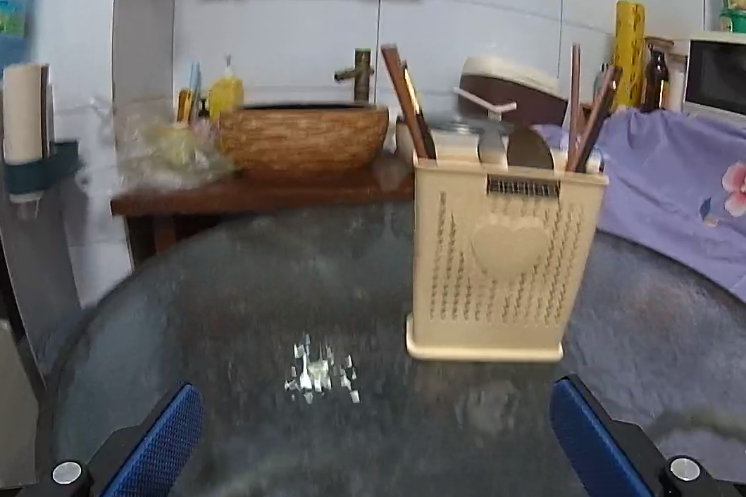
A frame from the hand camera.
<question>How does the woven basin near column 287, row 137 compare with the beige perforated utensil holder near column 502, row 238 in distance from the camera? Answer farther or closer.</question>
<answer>farther</answer>
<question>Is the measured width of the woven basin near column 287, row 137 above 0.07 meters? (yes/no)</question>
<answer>yes</answer>
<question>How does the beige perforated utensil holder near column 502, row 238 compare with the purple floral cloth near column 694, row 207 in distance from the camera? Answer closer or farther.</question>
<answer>closer</answer>
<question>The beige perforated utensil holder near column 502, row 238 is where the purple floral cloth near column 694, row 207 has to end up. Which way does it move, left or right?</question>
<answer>left</answer>
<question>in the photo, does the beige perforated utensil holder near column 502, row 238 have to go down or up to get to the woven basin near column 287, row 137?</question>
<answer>up</answer>
